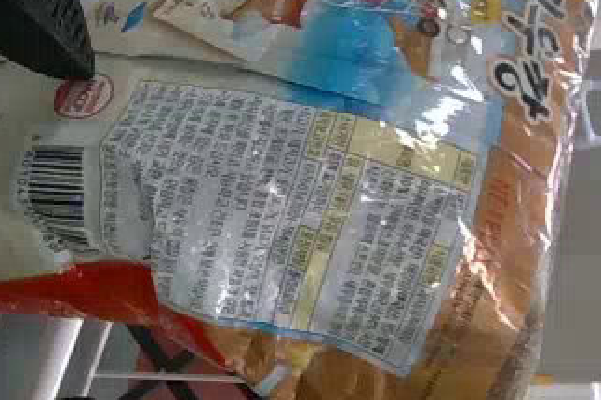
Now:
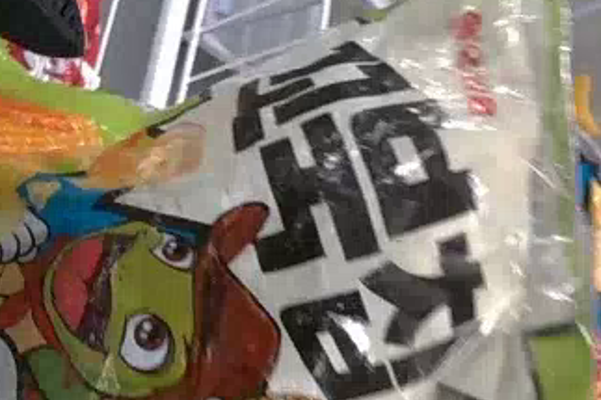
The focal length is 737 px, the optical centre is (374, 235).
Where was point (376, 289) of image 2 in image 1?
out of view
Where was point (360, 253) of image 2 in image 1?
out of view
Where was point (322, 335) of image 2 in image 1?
out of view
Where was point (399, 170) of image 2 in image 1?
out of view
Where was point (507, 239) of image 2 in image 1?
out of view
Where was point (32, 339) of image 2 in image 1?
out of view
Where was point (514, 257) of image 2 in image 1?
out of view
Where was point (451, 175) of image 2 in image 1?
out of view
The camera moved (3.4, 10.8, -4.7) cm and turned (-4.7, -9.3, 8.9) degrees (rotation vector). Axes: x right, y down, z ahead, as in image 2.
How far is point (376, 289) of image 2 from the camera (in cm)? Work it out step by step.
Same point in image 1: out of view, so can't triangulate
Depth by eye ≈ 17.6 cm
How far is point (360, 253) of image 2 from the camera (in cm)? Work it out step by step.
Same point in image 1: out of view, so can't triangulate
Depth by eye ≈ 17.8 cm
